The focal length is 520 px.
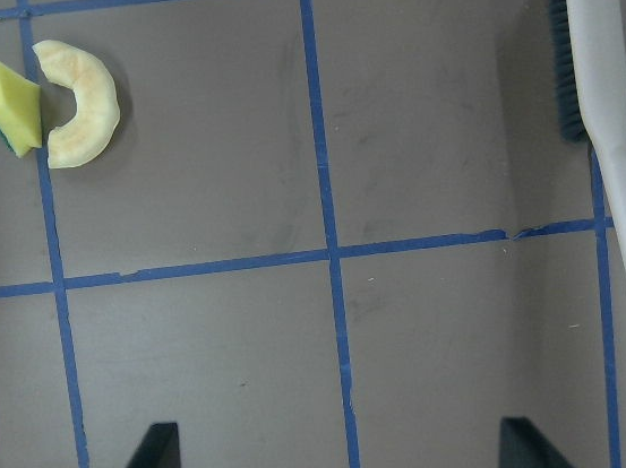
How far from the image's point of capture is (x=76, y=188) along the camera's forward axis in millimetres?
460

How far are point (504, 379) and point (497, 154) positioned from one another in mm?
203

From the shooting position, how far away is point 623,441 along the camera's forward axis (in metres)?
0.483

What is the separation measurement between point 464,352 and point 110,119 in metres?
0.369

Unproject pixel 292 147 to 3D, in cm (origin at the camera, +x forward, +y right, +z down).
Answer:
(46.0, -1.8, -7.6)

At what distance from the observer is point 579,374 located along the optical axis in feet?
1.567

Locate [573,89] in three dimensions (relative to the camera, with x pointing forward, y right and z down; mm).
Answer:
(460, 226, -125)

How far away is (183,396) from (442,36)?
392mm

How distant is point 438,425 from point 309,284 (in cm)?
17.6

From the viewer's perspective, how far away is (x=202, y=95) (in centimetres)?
45.6

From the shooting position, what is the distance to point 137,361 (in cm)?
46.8

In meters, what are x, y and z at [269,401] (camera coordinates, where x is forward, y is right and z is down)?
(0.473, -0.039, 0.153)

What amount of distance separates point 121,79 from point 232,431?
330 mm

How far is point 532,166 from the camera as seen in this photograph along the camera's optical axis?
46.5 cm

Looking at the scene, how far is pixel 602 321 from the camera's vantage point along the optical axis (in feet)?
1.558

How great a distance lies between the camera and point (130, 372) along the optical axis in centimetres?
46.9

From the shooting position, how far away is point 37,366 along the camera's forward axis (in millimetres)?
467

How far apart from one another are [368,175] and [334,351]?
0.525 feet
